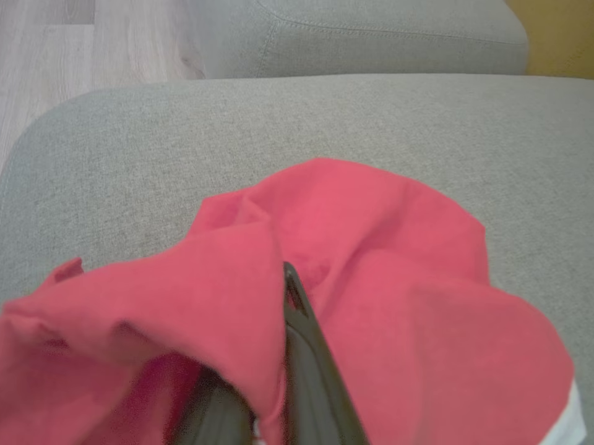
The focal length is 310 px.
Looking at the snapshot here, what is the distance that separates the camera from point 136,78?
762mm

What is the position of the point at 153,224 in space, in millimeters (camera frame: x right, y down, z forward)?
(-94, 2, 194)

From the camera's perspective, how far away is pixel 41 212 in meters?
0.192

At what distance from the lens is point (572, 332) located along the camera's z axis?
0.747 ft

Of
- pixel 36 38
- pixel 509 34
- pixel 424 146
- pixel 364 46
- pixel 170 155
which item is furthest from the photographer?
pixel 36 38

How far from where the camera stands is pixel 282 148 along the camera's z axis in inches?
10.08

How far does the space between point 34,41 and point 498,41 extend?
1.081m

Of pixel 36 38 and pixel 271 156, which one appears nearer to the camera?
pixel 271 156

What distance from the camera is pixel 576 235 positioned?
28.7 cm

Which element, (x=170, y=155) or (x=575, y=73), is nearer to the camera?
(x=170, y=155)

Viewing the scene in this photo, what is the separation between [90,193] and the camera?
20.1cm

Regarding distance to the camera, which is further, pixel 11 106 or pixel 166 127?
pixel 11 106

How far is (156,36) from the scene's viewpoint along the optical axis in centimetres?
86.4

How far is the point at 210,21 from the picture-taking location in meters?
0.529

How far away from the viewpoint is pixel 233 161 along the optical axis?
23.7cm

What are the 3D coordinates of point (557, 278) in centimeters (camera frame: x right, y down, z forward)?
(19.9, 4.3, 25.2)

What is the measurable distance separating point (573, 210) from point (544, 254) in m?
0.082

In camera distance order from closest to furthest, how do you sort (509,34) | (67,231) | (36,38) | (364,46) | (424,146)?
(67,231) → (424,146) → (364,46) → (509,34) → (36,38)

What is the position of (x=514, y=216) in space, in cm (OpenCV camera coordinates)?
(18.2, -0.5, 27.6)

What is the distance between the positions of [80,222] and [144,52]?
0.838 metres

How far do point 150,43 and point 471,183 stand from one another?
3.067ft

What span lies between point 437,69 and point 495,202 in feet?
1.170

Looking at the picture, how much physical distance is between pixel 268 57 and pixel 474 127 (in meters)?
0.271
